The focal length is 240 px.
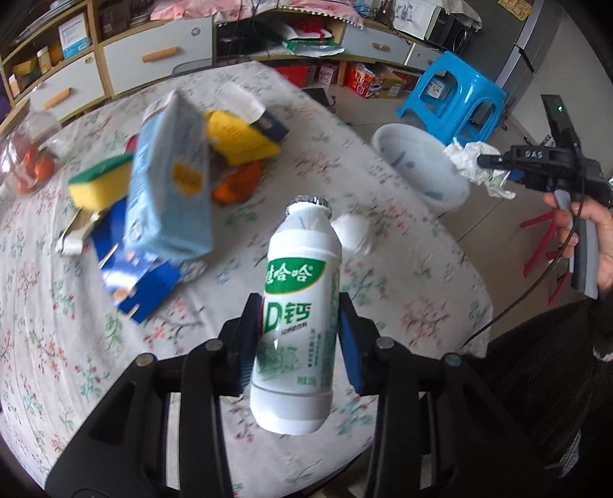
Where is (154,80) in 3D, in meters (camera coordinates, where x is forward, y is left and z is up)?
(0.543, 0.478, 0.540)

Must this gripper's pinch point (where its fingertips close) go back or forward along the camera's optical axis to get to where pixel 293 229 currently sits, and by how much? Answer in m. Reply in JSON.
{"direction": "back", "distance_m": 0.022}

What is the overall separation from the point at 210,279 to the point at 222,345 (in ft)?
0.369

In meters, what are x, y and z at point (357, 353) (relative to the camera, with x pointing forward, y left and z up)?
(0.074, -0.021, -0.039)

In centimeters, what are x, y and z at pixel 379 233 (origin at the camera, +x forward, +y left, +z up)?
(22.4, -8.1, 0.8)

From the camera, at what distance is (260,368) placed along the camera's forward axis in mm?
88

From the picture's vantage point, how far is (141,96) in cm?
28.7

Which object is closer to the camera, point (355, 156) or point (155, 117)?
point (155, 117)

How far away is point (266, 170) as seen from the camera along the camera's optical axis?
242mm

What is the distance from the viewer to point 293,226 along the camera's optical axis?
0.110 metres

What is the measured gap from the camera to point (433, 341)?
17.3 centimetres

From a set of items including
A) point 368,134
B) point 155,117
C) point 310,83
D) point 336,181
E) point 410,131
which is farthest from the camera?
point 310,83

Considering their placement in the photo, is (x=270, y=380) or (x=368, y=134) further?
(x=368, y=134)

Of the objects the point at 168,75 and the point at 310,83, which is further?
the point at 310,83

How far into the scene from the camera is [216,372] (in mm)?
68

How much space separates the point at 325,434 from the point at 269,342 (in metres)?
0.114

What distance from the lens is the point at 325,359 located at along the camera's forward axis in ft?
0.293

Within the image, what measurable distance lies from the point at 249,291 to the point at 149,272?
0.079m

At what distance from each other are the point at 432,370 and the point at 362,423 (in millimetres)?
119

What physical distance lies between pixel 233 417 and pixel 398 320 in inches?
6.08

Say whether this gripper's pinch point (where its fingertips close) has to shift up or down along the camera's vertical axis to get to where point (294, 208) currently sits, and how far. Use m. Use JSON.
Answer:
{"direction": "up", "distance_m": 0.052}

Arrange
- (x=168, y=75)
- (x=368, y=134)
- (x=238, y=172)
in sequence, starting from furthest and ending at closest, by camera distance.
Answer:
(x=368, y=134) → (x=168, y=75) → (x=238, y=172)

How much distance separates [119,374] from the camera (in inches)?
4.94

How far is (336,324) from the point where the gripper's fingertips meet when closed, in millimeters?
35

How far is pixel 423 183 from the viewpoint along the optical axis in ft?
1.435

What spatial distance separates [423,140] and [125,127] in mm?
515

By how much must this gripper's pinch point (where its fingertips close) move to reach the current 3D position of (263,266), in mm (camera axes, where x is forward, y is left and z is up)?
(62, 27, 14)
